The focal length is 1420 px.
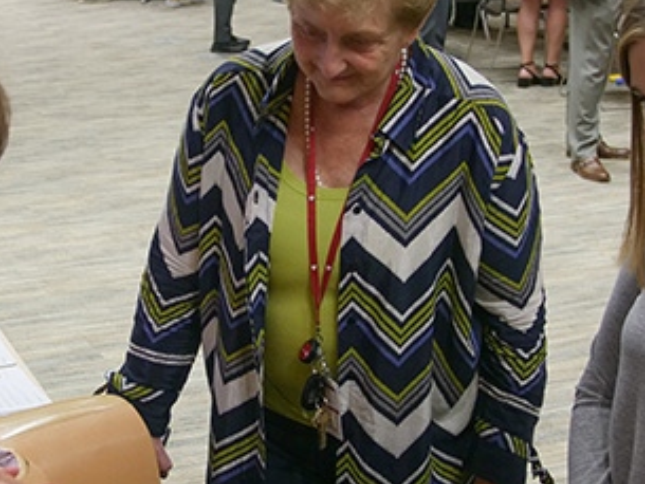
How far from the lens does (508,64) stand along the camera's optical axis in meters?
9.38

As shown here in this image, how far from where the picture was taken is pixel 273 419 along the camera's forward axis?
2.09 metres

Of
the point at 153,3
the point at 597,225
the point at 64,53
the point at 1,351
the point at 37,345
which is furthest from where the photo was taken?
the point at 153,3

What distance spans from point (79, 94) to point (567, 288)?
4.17m

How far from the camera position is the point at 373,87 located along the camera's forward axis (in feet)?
6.43

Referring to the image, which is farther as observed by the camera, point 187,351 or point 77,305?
point 77,305

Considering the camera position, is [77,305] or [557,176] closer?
[77,305]

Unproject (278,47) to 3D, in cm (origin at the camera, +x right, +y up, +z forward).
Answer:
(-6, 28, 206)

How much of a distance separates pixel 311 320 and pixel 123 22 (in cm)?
955

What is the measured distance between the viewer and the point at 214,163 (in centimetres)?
202

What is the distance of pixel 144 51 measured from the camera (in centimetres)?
990

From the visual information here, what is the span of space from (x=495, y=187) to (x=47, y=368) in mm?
2786

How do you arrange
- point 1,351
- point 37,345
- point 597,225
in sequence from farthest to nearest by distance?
point 597,225, point 37,345, point 1,351

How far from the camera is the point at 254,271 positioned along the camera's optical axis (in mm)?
1948

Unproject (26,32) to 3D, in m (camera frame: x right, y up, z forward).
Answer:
(-2.22, 1.57, 10.70)

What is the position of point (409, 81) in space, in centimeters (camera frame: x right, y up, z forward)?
(12, 22, 195)

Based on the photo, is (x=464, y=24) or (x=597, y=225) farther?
(x=464, y=24)

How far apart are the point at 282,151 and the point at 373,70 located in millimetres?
171

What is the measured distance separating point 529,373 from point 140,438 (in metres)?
0.55

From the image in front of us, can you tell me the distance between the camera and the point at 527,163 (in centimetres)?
198

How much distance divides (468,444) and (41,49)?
8.36m

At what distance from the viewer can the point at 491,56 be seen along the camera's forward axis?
9635 mm

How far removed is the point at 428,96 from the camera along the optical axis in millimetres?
1948
